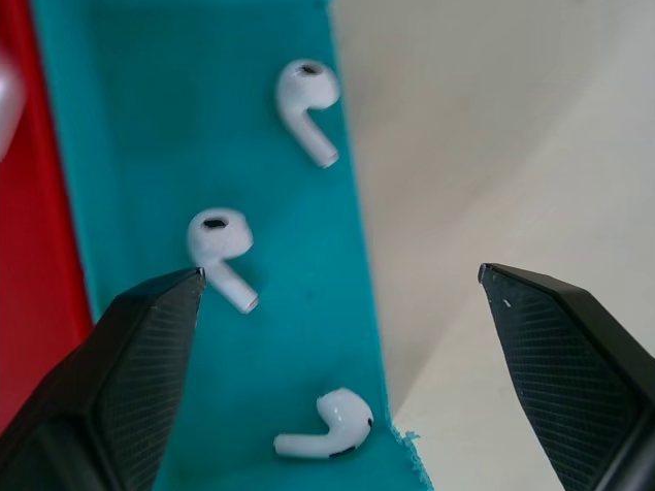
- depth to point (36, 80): 101 millimetres
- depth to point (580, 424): 67 millimetres
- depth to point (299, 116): 140 millimetres
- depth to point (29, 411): 55 millimetres
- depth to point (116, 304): 71 millimetres
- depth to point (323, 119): 147 millimetres
